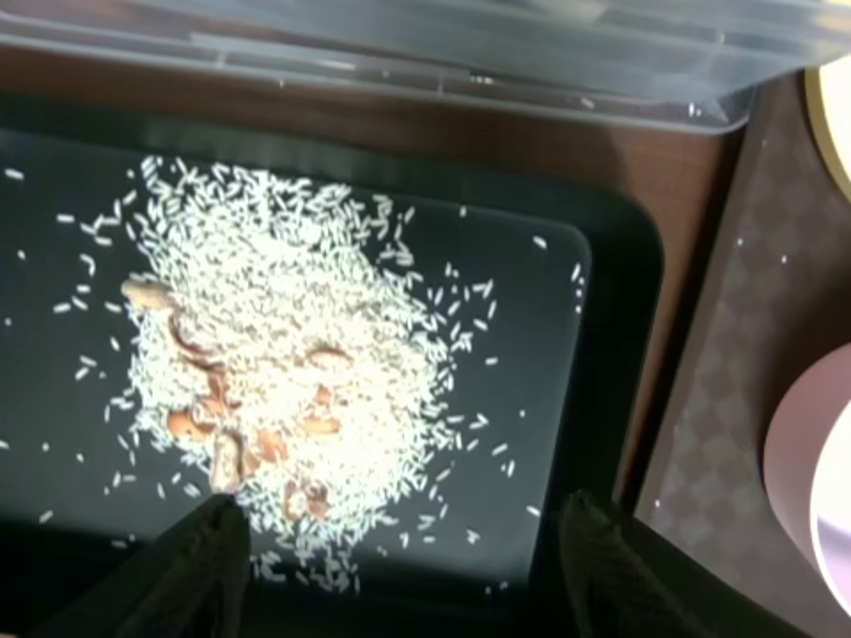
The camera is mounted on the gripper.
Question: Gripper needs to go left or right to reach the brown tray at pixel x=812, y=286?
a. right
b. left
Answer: a.

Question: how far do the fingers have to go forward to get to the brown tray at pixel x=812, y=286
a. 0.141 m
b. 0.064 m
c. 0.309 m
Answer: a.

